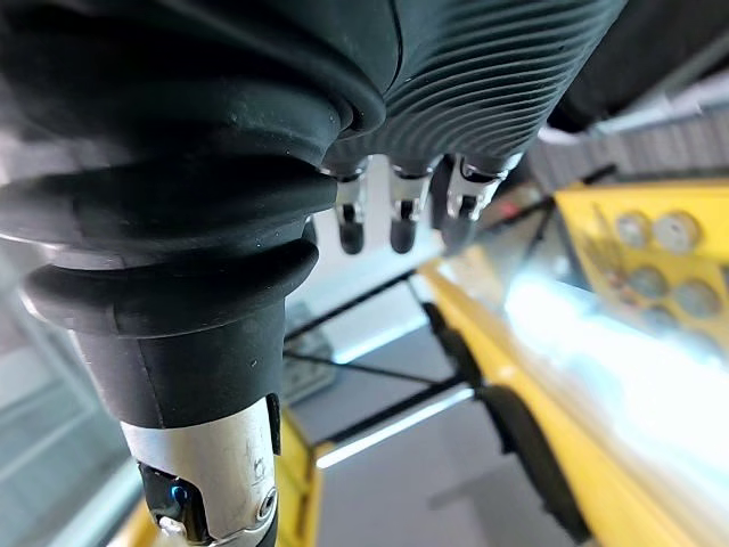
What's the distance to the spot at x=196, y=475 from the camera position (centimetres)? I'd estimate 7.5 cm.
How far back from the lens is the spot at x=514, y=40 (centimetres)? Estimated at 6.3 cm.
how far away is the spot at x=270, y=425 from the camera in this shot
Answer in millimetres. 83 mm or so.
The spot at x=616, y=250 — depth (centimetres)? About 88.8 cm from the camera.
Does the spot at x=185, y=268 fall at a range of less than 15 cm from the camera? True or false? true
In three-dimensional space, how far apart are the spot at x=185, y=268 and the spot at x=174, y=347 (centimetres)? Best guess: 1.6 cm.
